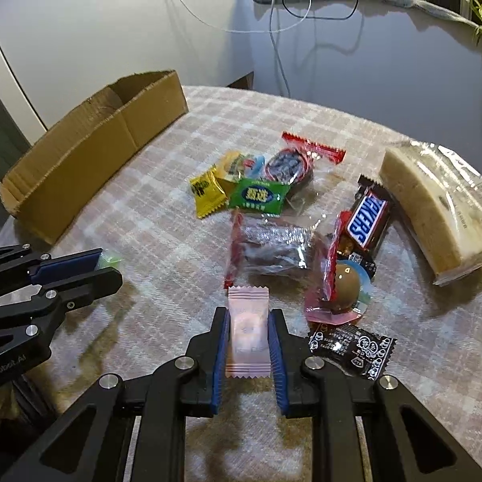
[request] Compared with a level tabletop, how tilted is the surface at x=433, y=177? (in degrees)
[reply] 4
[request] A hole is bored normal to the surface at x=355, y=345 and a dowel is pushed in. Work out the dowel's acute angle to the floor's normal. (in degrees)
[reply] 4
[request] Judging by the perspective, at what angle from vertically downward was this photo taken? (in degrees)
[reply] 34
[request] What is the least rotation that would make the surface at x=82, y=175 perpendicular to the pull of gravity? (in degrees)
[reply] 85
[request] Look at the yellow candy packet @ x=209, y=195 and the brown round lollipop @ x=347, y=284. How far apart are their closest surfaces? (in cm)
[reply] 9.8
